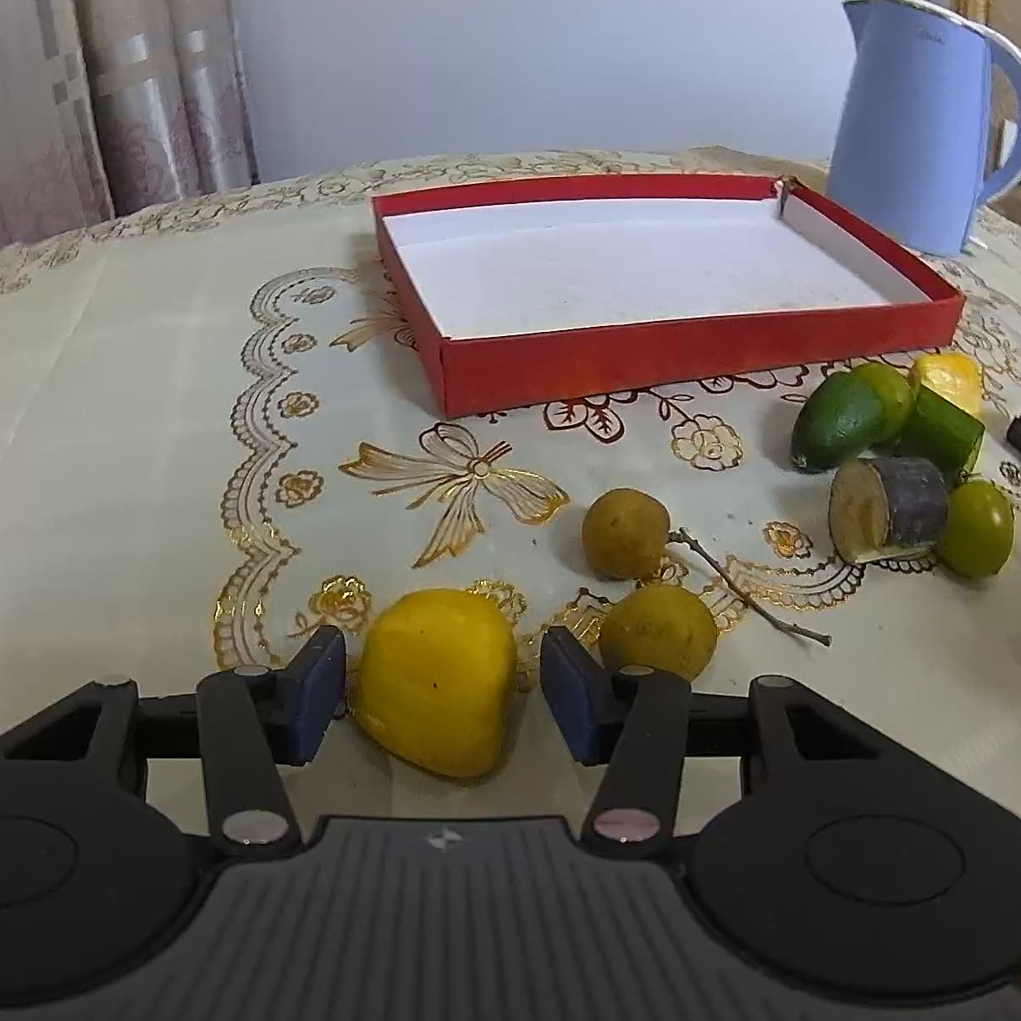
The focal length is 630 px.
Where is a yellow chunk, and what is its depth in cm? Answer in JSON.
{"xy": [436, 668], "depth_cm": 14.1}
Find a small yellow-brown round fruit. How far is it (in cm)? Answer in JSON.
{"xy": [624, 534], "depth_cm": 17.5}
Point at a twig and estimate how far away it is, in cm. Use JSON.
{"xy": [681, 534], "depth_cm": 18.6}
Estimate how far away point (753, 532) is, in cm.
19.7
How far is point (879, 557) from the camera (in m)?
0.176
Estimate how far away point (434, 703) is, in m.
0.139
